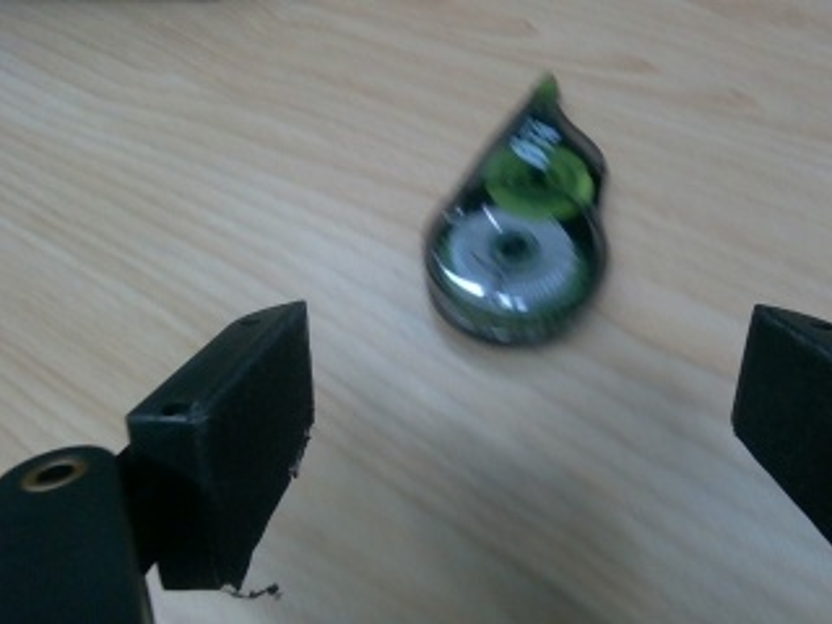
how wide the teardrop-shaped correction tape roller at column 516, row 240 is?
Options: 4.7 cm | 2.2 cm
4.7 cm
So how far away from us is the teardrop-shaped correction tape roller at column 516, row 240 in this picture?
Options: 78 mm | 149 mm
149 mm
